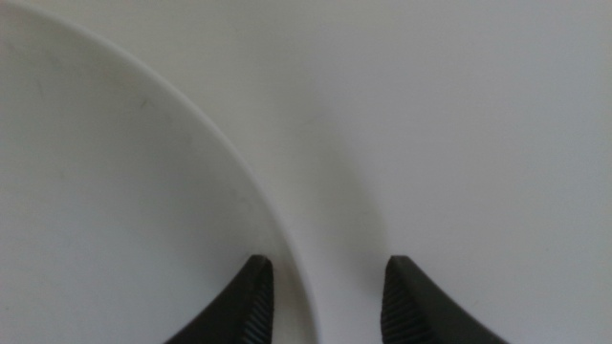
Query: Could you estimate how far the spot at x=230, y=224 is from the camera?
a: 1.27 meters b: 0.58 meters c: 0.12 meters d: 0.27 meters
Result: c
Query: Tell me how far into the scene the spot at x=337, y=97 sits, measured from the camera.
a: 0.05 meters b: 0.03 meters c: 0.08 meters d: 0.12 meters
Result: d
Query: The spot at x=351, y=195 to the spot at x=339, y=262, how far?
a: 0.02 meters b: 0.01 meters
Result: a
Query: Distance of the spot at x=295, y=317 from camera < 0.084 meters?
a: Yes b: No
Result: b
Query: What's the camera's distance to the spot at x=71, y=289?
a: 0.13 meters b: 0.06 meters
Result: a
Query: Please report the distance between the lens and the spot at x=339, y=262.
a: 0.50 meters b: 0.06 meters c: 0.13 meters d: 0.25 meters
Result: c
